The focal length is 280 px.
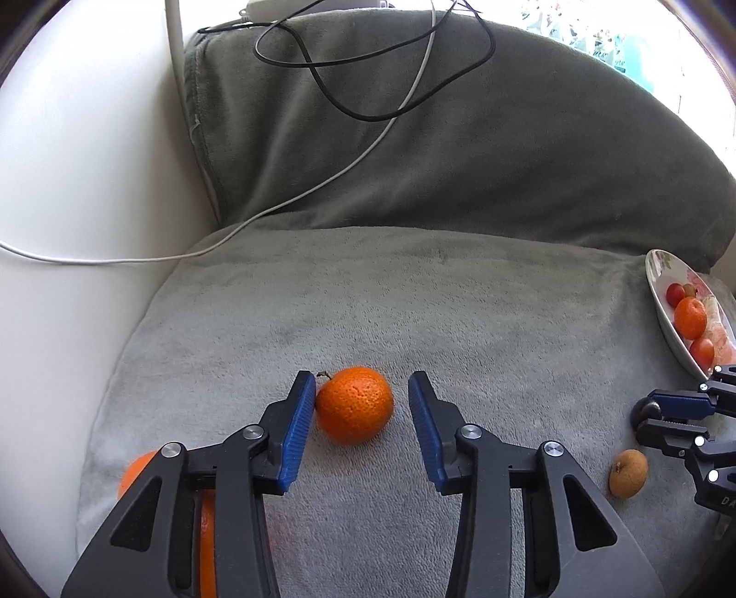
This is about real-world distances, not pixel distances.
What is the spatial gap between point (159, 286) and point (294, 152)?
0.165 meters

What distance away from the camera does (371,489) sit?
10.5 centimetres

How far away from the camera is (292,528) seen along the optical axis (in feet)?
0.302

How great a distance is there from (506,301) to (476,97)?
162 millimetres

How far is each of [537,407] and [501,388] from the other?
0.024 m

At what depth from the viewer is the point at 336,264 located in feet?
0.661

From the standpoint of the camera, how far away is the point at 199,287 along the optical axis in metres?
0.192

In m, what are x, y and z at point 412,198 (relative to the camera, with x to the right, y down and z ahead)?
(0.044, -0.093, 0.232)

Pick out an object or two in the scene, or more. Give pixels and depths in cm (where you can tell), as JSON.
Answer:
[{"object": "grey blanket", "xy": [414, 299], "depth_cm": 17.7}, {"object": "dark cushion", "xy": [460, 137], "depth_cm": 19.2}, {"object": "tangerine", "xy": [354, 405], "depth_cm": 10.7}, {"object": "white armrest", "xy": [69, 183]}]

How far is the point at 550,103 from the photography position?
150mm

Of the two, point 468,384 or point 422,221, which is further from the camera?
point 422,221

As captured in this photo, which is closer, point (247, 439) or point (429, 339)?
point (247, 439)

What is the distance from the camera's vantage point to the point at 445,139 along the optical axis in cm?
19.6

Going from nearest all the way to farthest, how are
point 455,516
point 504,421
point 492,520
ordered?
1. point 492,520
2. point 455,516
3. point 504,421

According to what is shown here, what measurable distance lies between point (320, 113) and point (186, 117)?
13.1 cm

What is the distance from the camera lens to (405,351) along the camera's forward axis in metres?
0.153

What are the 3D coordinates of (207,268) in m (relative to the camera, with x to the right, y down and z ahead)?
(-0.127, -0.030, 0.206)

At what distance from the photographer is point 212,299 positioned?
18.4 centimetres
